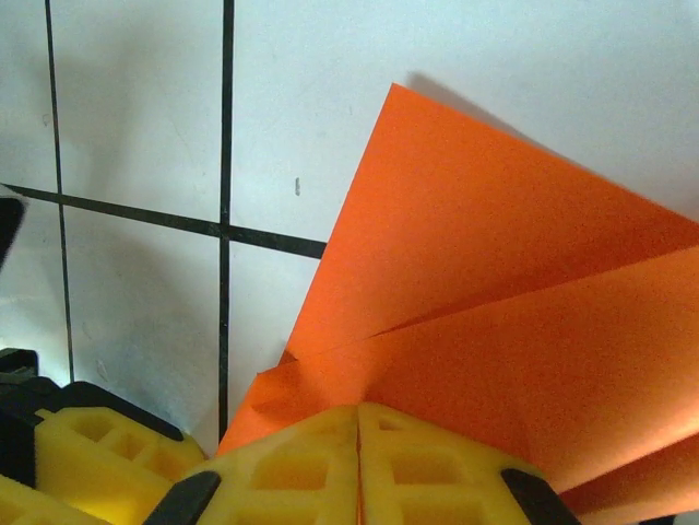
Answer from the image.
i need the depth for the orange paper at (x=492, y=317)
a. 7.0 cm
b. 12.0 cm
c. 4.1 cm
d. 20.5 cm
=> a. 7.0 cm
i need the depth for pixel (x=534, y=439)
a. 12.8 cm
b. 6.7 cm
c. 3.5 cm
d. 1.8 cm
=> b. 6.7 cm
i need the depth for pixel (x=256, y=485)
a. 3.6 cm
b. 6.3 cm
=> b. 6.3 cm
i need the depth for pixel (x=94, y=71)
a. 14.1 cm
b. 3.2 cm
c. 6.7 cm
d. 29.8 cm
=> a. 14.1 cm
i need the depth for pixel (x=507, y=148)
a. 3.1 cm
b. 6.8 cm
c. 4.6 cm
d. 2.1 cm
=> b. 6.8 cm
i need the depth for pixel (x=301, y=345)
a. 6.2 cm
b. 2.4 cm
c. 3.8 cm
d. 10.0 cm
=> d. 10.0 cm
